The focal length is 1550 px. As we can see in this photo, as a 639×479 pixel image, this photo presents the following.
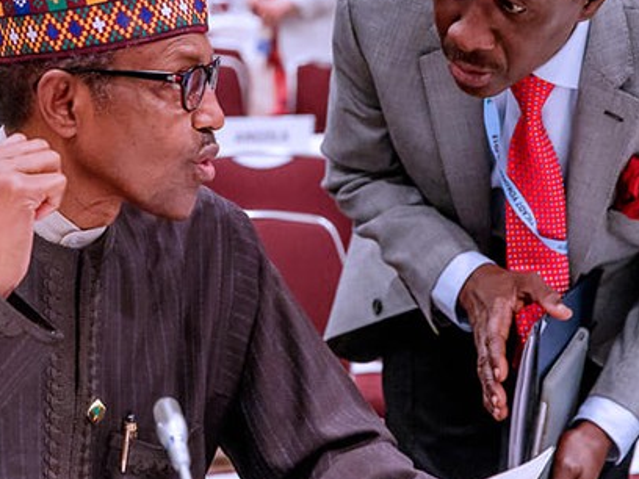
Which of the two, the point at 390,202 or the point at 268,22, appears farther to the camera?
the point at 268,22

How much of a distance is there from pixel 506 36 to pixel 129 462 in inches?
25.3

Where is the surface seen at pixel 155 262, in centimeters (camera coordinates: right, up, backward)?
(-18, -2, -170)

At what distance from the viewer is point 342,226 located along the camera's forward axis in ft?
11.5

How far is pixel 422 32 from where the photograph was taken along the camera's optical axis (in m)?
2.09

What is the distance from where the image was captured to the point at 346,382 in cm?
179

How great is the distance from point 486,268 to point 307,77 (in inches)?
145

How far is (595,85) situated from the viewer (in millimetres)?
2028

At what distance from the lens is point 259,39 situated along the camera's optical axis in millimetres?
7880

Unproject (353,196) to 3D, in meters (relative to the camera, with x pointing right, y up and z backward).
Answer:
(0.05, 0.06, -2.25)

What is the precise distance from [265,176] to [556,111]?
1.45 meters

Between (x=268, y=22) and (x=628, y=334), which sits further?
(x=268, y=22)

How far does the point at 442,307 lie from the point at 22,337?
32.6 inches

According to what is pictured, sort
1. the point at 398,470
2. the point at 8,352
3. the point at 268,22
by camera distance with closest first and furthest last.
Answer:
1. the point at 8,352
2. the point at 398,470
3. the point at 268,22

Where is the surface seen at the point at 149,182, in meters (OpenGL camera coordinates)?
(-0.17, 0.06, -1.57)

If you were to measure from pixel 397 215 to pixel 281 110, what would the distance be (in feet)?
16.0

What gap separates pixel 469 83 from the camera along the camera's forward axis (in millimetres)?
1832

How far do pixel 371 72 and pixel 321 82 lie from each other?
11.4ft

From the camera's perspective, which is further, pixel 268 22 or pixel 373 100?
pixel 268 22

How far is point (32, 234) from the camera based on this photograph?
4.64ft

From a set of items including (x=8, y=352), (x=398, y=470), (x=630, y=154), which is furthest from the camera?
(x=630, y=154)

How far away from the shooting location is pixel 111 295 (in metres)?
1.65

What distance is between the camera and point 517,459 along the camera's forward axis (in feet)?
6.37
